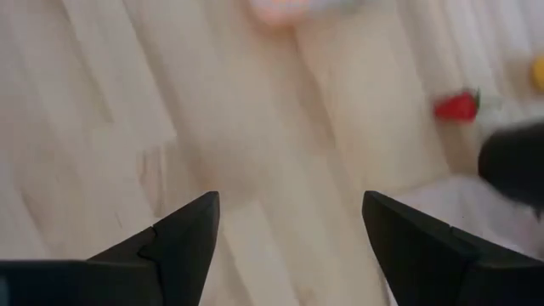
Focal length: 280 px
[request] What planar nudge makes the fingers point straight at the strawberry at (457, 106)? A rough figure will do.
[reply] 175 millimeters right and 6 millimeters up.
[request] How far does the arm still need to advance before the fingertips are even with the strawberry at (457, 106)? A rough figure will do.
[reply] About 177 millimeters.
